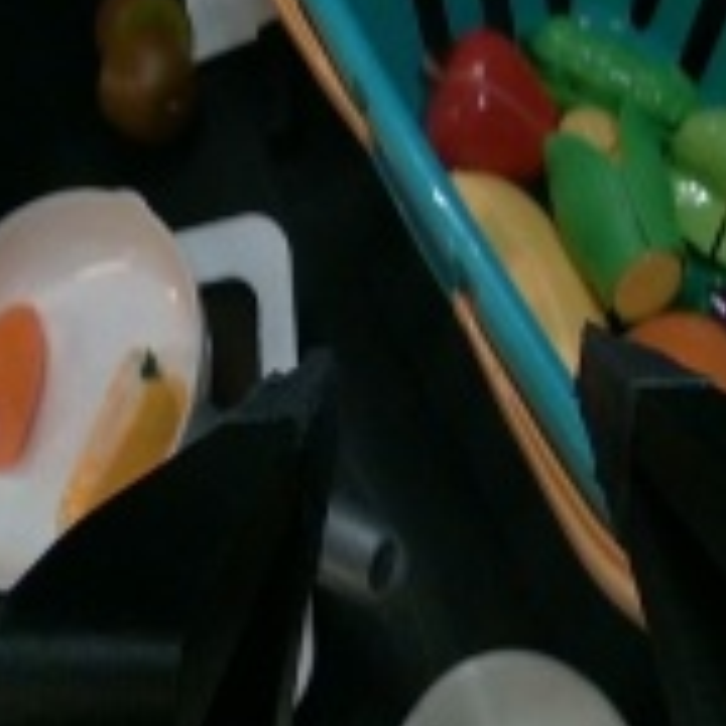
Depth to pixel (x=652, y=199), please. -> I'd estimate 28.7 cm.
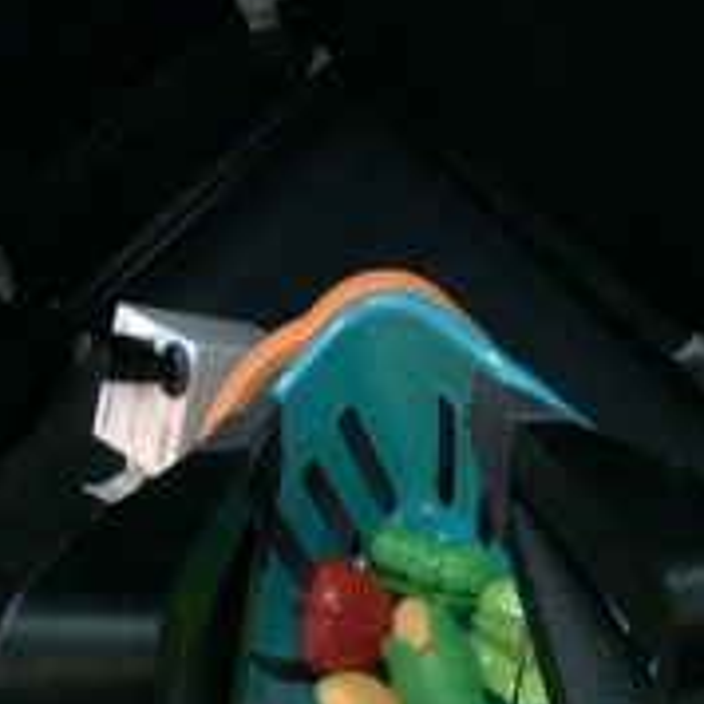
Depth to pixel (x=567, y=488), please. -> I'd estimate 9.7 cm.
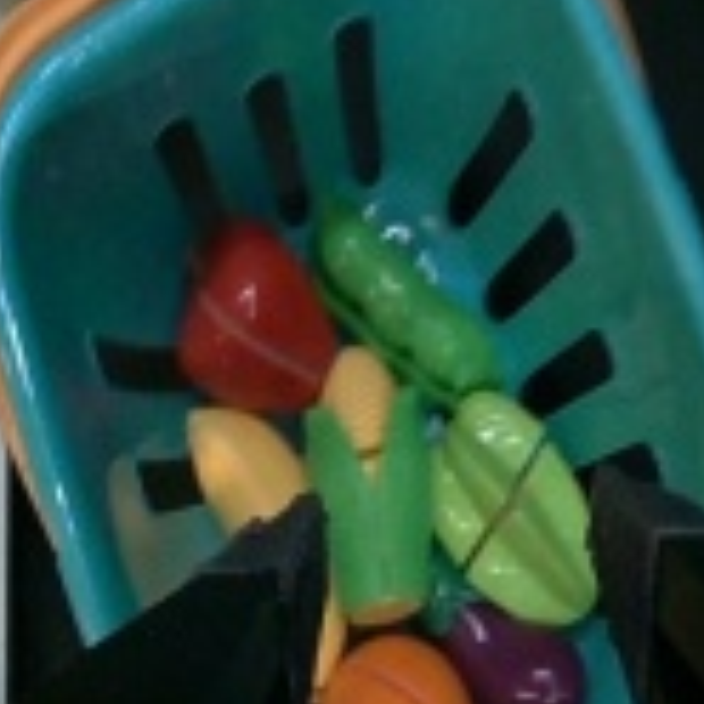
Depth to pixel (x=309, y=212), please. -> I'd estimate 35.1 cm.
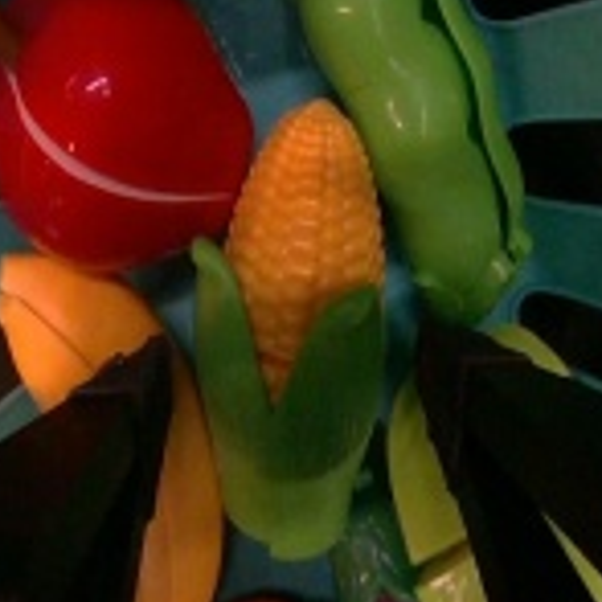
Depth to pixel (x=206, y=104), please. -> I'd estimate 13.6 cm.
